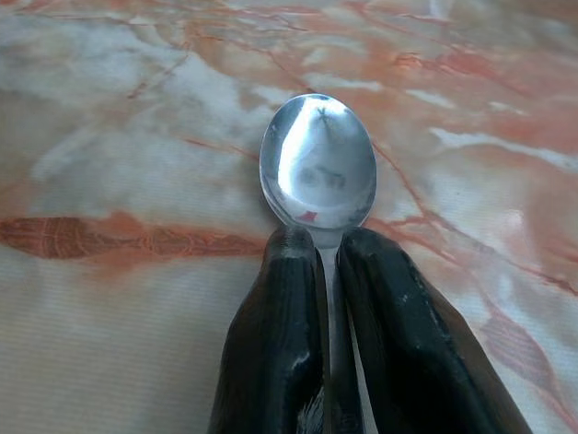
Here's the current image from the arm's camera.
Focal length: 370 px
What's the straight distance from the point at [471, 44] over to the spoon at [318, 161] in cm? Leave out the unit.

13.5

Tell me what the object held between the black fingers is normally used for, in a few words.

Eating or stirring food

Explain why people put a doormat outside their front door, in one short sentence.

It lets people wipe dirt off their shoes before going inside.

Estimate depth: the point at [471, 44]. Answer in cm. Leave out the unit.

19.9

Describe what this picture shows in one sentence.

Two black gripper fingers hold a shiny spoon over a surface with a marble-like pattern in white, grey and reddish-orange.

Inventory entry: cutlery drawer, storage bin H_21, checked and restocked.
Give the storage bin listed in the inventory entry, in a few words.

H_21

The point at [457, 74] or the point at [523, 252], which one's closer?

point at [523, 252]

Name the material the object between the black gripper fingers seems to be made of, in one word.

Metal

